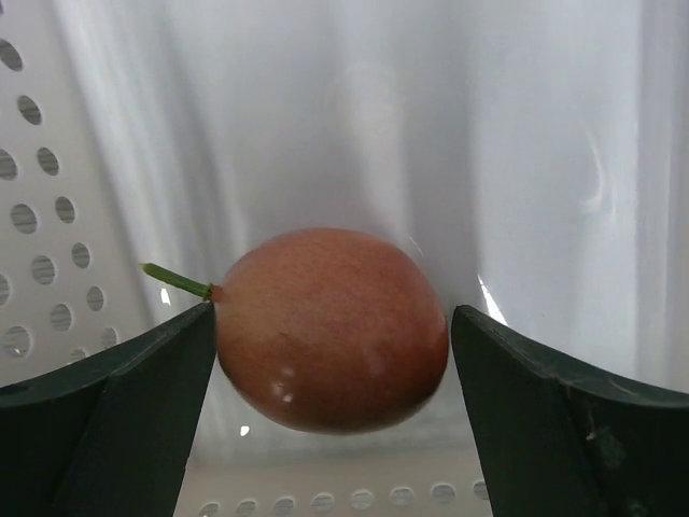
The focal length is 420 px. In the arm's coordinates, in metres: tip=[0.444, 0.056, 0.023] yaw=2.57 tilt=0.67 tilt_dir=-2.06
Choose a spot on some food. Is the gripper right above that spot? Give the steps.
Food: at (331, 325)
Spot straight below the gripper: (332, 314)
Offset right in the image ≈ 0.002 m
Offset up in the image ≈ 0.007 m (as if seen from straight overhead; perspective puts the point's pixel below the landing spot)
Image right, in the arm's axes = (cos(yaw), sin(yaw)) = (cos(2.57), sin(2.57)) = (-0.841, 0.541)
Image up, in the arm's axes = (-sin(yaw), cos(yaw)) = (-0.541, -0.841)
Move = offset right · image right + offset up · image up = 0.002 · (-0.841, 0.541) + 0.007 · (-0.541, -0.841) = (-0.005, -0.005) m
New position = tip + move = (0.444, 0.056) + (-0.005, -0.005) = (0.439, 0.051) m
Length of the move = √((-0.005)² + (-0.005)²) = 0.007 m
Lined up (within 0.02 m)? 0.007 < 0.02, so yes
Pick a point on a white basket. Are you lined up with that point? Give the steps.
White basket: at (498, 135)
Spot straight below the gripper: (332, 314)
Offset right in the image ≈ 0.053 m
Offset up in the image ≈ 0.060 m
Image right, in the arm's axes = (cos(yaw), sin(yaw)) = (cos(2.57), sin(2.57)) = (-0.841, 0.541)
Image up, in the arm's axes = (-sin(yaw), cos(yaw)) = (-0.541, -0.841)
Move = offset right · image right + offset up · image up = 0.053 · (-0.841, 0.541) + 0.060 · (-0.541, -0.841) = (-0.077, -0.022) m
New position = tip + move = (0.444, 0.056) + (-0.077, -0.022) = (0.367, 0.034) m
Length of the move = √((-0.077)² + (-0.022)²) = 0.080 m
Lined up (within 0.02 m)? 0.080 ≥ 0.02, so no
